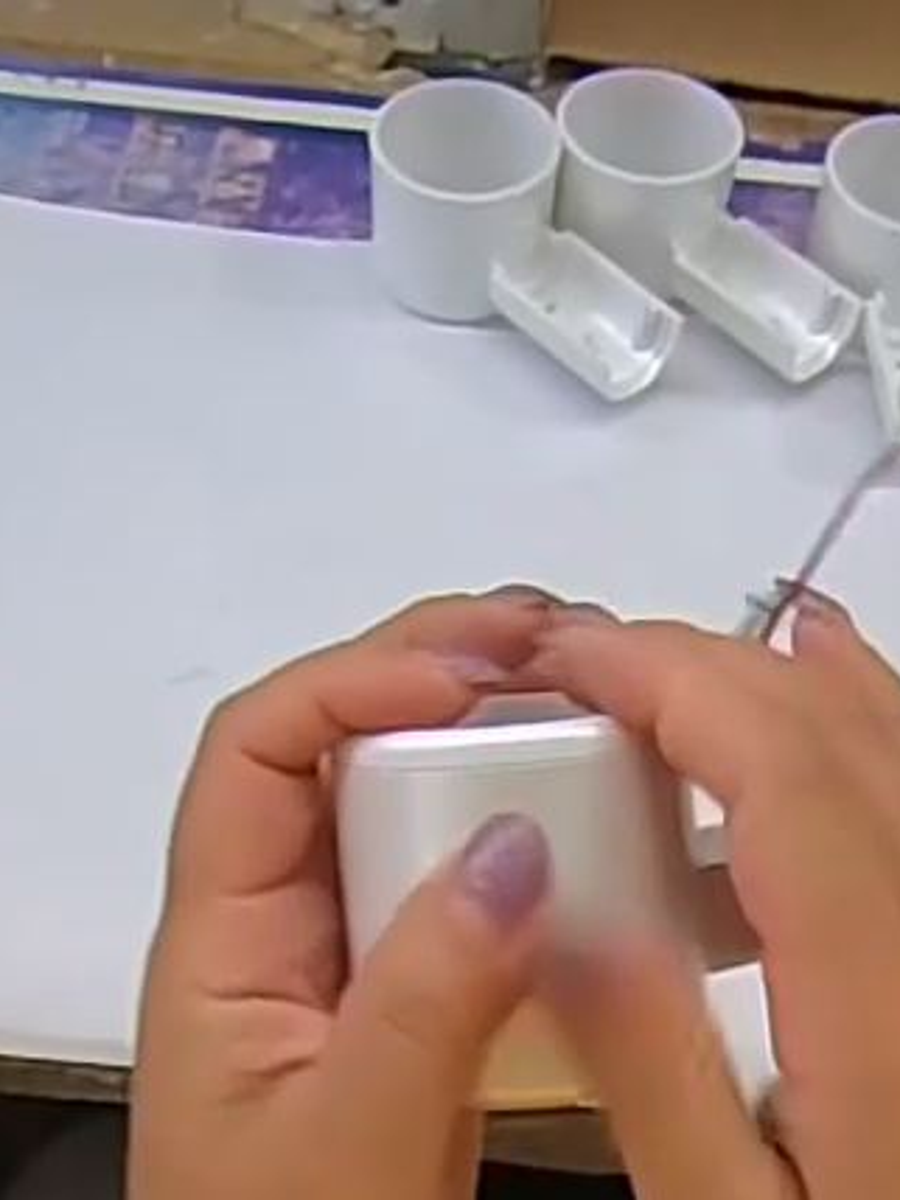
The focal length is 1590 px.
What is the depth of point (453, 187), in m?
0.486
